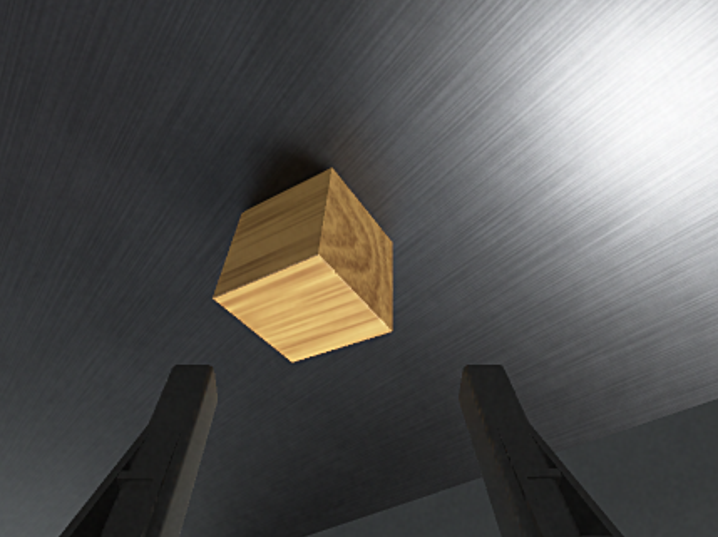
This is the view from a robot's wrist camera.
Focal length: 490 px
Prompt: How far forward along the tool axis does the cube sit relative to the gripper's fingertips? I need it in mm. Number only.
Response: 29

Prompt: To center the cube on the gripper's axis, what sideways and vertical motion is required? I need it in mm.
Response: left 7 and up 13

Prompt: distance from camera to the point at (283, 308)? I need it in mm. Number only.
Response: 146

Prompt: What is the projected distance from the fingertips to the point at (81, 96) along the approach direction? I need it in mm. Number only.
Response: 64

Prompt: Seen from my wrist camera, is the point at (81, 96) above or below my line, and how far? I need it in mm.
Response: up 53

